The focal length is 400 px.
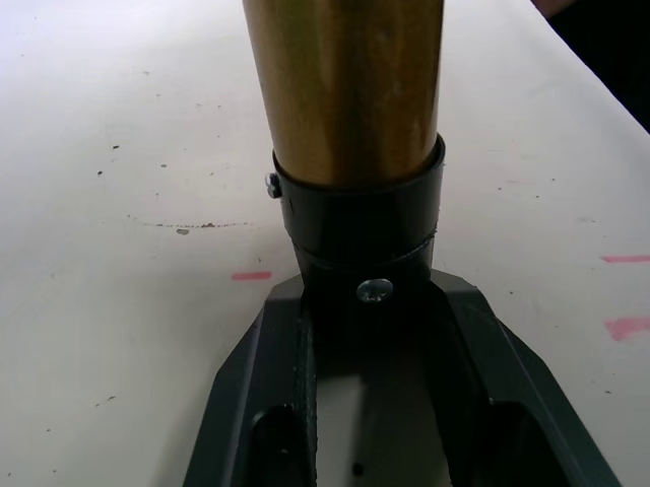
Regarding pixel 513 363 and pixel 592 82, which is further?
pixel 592 82

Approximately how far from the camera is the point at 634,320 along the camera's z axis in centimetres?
9.6

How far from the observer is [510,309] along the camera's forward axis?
0.10 metres

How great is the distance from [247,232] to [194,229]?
1.7 cm

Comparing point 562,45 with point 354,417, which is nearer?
point 354,417

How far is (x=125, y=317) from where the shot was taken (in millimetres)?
103

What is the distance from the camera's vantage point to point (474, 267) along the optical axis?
108 millimetres

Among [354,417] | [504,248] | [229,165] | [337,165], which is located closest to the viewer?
[337,165]

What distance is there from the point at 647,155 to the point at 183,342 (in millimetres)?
160

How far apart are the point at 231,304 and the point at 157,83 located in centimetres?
13.7

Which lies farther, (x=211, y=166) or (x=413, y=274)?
(x=211, y=166)

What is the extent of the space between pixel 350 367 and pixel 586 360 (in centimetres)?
5.4

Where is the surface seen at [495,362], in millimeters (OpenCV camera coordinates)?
(26, 18, 62)

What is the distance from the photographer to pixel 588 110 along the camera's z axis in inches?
6.20

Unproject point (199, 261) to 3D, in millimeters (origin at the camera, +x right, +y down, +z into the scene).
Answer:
(-36, 5, 114)

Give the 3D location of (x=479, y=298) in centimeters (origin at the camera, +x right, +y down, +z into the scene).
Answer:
(2.8, 1.0, 7.3)

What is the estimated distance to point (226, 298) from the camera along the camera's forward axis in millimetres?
105

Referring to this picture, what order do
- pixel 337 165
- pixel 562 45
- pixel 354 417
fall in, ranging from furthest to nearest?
pixel 562 45 > pixel 354 417 > pixel 337 165

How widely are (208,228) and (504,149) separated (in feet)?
0.35

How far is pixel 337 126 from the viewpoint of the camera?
2.30 inches

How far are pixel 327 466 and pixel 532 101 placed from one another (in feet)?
0.52

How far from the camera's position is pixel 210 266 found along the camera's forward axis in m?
0.11

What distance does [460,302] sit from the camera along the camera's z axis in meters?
0.07
